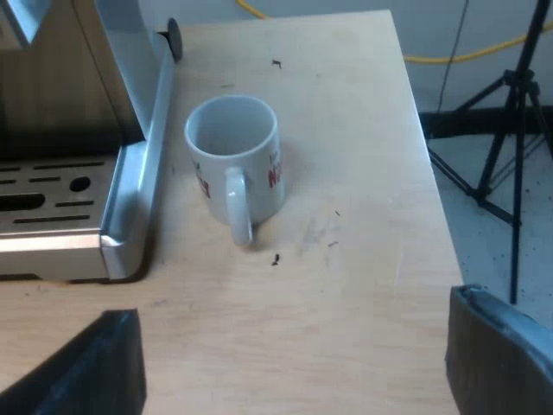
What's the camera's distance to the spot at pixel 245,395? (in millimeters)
410
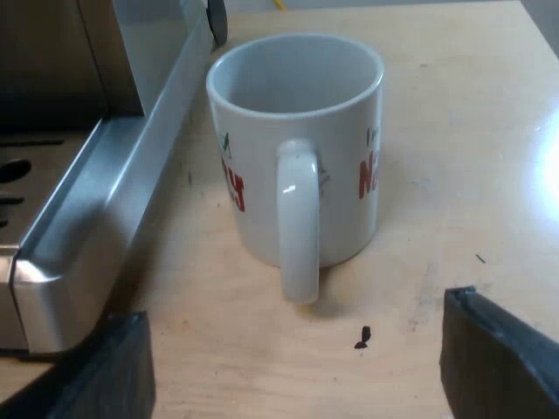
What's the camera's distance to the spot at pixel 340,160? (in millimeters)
239
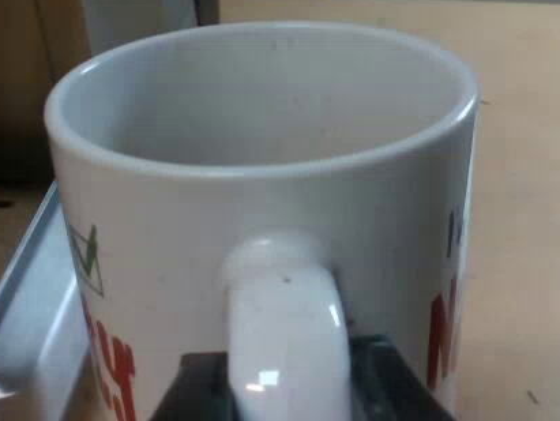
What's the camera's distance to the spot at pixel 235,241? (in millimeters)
129
